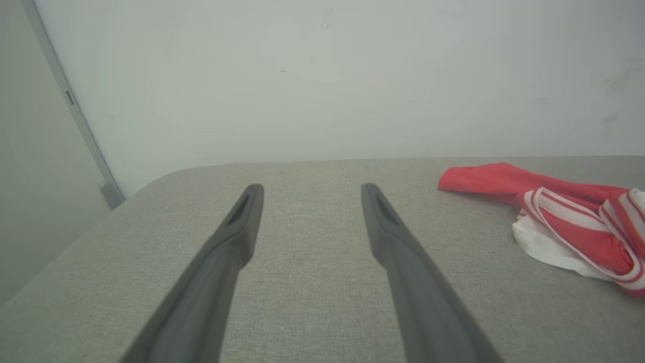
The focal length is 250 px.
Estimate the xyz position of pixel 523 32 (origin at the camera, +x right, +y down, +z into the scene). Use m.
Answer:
(0.463, -0.323, 0.529)

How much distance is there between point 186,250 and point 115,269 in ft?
0.270

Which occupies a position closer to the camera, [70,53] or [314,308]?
[314,308]

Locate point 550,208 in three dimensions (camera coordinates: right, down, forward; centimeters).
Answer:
(25.0, 3.8, 25.6)

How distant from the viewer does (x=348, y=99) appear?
62.3 centimetres

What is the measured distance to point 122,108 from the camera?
672 mm

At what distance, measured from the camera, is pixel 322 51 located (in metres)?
0.577

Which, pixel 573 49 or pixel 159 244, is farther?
pixel 573 49

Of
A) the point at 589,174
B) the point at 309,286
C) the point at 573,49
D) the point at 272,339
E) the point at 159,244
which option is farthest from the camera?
the point at 573,49

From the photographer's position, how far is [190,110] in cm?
66.3

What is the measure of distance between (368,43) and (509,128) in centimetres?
43.2

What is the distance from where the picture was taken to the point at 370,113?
63.5 centimetres

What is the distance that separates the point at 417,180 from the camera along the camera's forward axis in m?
0.392

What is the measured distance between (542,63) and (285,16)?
0.614m

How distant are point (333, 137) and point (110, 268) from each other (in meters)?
0.528

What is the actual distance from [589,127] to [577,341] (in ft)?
2.365

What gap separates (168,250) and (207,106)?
468 millimetres

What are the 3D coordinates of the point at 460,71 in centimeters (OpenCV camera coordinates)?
(33.7, -24.6, 57.6)

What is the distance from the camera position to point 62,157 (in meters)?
0.631

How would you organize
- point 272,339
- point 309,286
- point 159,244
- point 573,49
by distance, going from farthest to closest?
1. point 573,49
2. point 159,244
3. point 309,286
4. point 272,339

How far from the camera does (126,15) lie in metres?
0.562

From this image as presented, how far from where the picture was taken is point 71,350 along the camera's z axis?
20.0 cm

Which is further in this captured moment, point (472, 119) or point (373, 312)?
point (472, 119)
